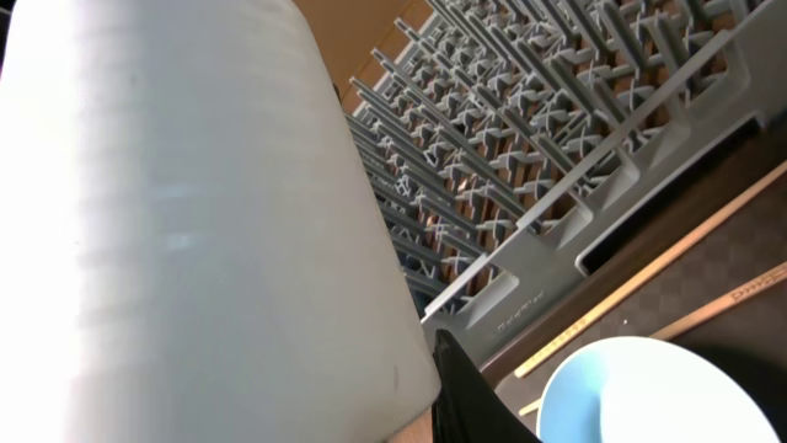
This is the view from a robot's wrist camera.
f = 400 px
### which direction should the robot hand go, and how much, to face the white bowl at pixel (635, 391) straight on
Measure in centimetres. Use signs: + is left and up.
[-15.9, -13.7]

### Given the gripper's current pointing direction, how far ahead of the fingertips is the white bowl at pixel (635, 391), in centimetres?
11.7

